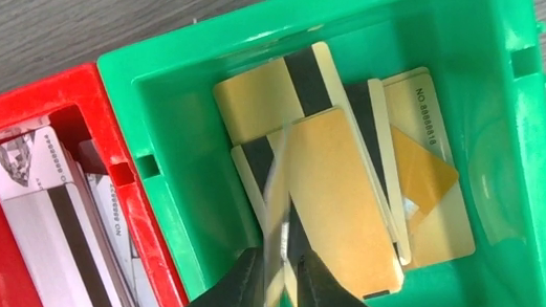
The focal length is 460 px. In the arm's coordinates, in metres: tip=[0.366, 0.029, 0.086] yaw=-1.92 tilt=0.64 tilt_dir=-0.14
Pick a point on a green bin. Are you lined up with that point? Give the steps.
Green bin: at (454, 18)
Where the gripper would land if it went straight down: (298, 214)
Gap right in the picture ≈ 0.055 m
Gap up in the picture ≈ 0.076 m
Picture right, in the arm's axes = (cos(yaw), sin(yaw)) = (cos(-1.92), sin(-1.92)) = (-0.342, -0.940)
Picture up, in the arm's axes = (-sin(yaw), cos(yaw)) = (0.940, -0.342)
Move = gap right × picture right + gap up × picture up = 0.055 × (-0.342, -0.940) + 0.076 × (0.940, -0.342) = (0.053, -0.078) m
Target = tip + move = (0.366, 0.029) + (0.053, -0.078) = (0.419, -0.049) m
Distance to move = √(0.053² + (-0.078)²) = 0.094 m
Lined up (within 0.02 m)? 0.094 ≥ 0.02, so no
